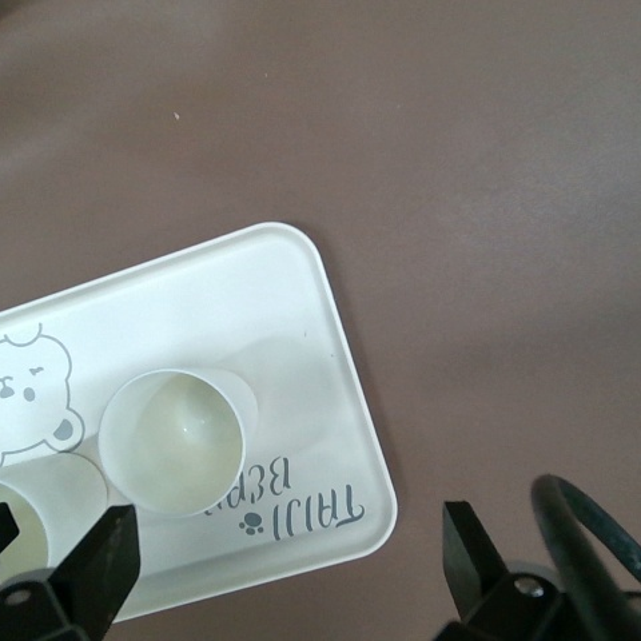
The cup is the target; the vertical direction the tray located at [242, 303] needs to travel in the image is down.
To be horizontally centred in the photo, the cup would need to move right.
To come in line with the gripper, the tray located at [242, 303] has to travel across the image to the right.
